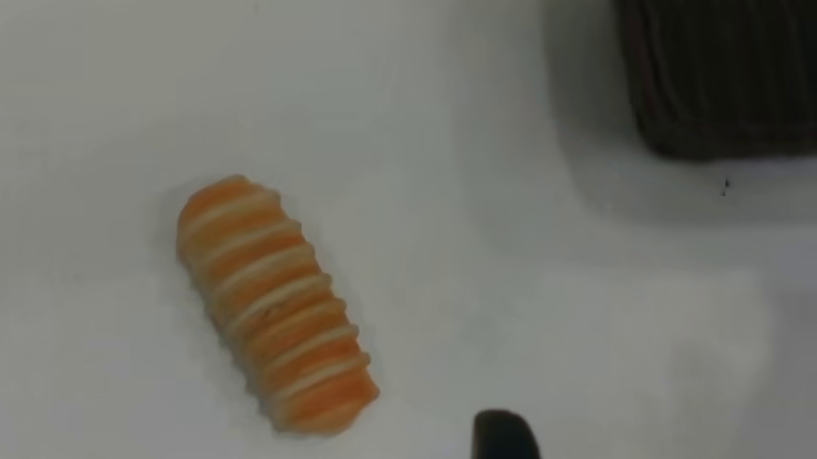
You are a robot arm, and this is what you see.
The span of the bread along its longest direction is 15 centimeters.
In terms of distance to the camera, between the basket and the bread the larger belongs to the basket.
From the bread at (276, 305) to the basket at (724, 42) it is 34 centimeters.
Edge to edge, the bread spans 7 centimeters.
